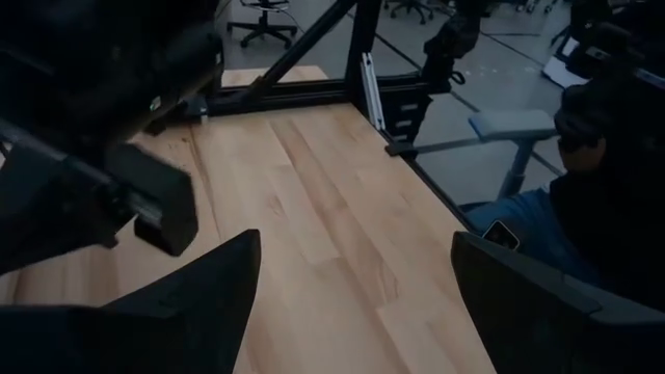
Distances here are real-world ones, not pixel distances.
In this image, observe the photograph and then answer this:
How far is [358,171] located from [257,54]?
2.659 metres

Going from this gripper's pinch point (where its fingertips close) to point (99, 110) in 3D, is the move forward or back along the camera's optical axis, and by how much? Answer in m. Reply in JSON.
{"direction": "forward", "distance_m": 0.051}

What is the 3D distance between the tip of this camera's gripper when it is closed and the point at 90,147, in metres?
0.146

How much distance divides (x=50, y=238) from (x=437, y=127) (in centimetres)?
249.5

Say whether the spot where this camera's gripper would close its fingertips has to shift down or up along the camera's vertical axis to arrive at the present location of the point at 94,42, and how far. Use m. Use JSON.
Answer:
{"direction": "up", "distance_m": 0.084}

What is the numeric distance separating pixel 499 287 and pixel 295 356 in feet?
0.966

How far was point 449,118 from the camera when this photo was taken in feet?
8.385

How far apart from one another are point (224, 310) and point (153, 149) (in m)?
0.534

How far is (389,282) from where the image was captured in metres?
0.414

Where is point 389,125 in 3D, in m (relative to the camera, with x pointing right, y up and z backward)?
(0.132, 0.158, -0.818)

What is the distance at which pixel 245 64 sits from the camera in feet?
8.842

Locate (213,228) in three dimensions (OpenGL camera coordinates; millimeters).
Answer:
(-156, -48, -432)

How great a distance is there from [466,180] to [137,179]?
2.088m

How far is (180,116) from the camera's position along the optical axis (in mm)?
578

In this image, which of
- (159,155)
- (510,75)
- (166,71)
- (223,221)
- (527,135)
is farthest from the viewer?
(510,75)

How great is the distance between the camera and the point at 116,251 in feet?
1.268

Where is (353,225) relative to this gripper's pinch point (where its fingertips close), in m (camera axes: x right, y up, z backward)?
(0.016, -0.031, -0.363)

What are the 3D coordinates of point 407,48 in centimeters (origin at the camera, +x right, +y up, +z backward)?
(75.8, 147.4, -347.9)

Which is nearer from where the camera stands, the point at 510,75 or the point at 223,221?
the point at 223,221

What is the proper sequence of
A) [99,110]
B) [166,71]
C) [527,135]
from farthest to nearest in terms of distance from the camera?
[527,135]
[166,71]
[99,110]

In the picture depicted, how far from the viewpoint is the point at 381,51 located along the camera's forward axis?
335.9cm

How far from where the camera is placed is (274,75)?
24.52 inches

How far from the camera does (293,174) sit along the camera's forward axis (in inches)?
21.01

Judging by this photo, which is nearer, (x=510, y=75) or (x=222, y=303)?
(x=222, y=303)

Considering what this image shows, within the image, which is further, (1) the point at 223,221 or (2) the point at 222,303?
(1) the point at 223,221

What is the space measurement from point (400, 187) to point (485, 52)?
13.149 ft

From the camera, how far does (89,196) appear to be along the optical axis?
141mm
